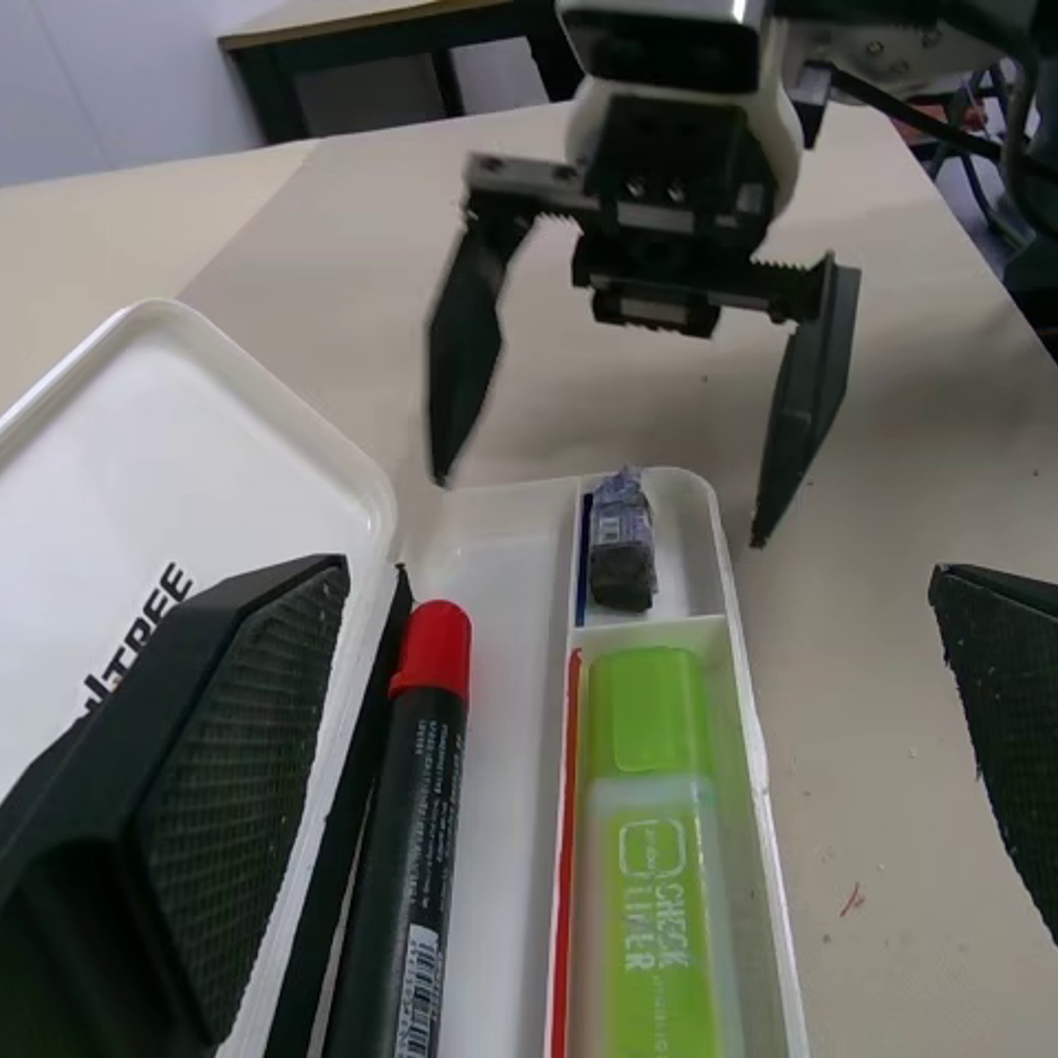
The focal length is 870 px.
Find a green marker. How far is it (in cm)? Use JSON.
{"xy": [655, 970], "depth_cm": 14.5}
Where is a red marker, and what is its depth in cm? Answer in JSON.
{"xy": [386, 1015], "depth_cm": 14.3}
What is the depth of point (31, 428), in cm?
16.9
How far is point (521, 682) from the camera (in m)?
0.21
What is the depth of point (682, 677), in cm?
19.2
